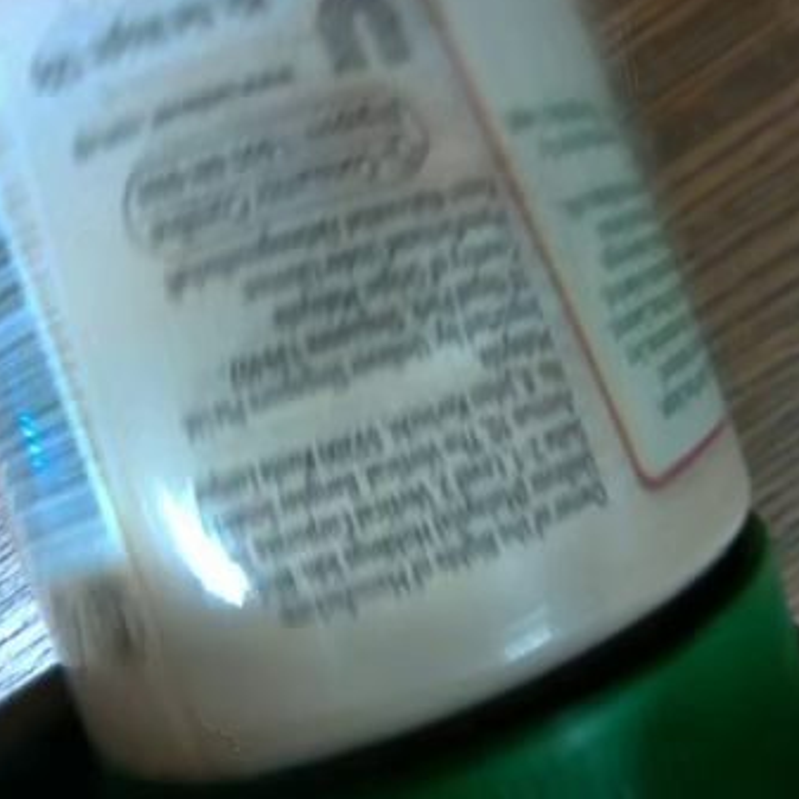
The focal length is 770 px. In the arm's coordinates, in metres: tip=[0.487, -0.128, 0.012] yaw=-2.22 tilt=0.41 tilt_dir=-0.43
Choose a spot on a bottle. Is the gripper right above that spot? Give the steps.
Bottle: at (295, 257)
Going straight down, the gripper lands at: (458, 651)
Gap right in the image ≈ -0.010 m
Gap up in the image ≈ 0.044 m
Image right, in the arm's axes = (cos(yaw), sin(yaw)) = (cos(-2.22), sin(-2.22)) = (-0.605, -0.797)
Image up, in the arm's axes = (-sin(yaw), cos(yaw)) = (0.797, -0.605)
Move = gap right · image right + gap up · image up = -0.010 · (-0.605, -0.797) + 0.044 · (0.797, -0.605) = (0.041, -0.019) m
New position = tip + move = (0.487, -0.128) + (0.041, -0.019) = (0.528, -0.147) m
Distance to move = √(0.041² + (-0.019)²) = 0.045 m
Lined up (within 0.02 m)? 0.045 ≥ 0.02, so no
